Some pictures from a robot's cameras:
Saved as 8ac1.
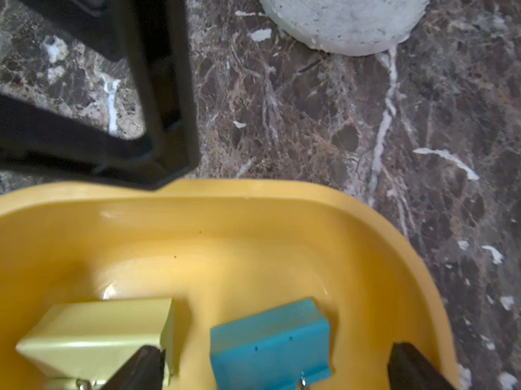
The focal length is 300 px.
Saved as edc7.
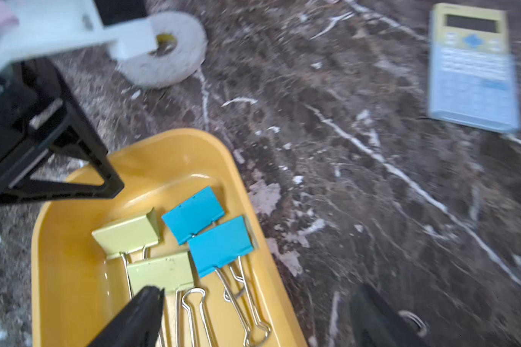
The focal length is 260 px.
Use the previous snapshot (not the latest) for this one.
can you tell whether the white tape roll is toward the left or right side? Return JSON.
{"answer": "right"}
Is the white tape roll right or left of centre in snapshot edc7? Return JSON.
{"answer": "left"}
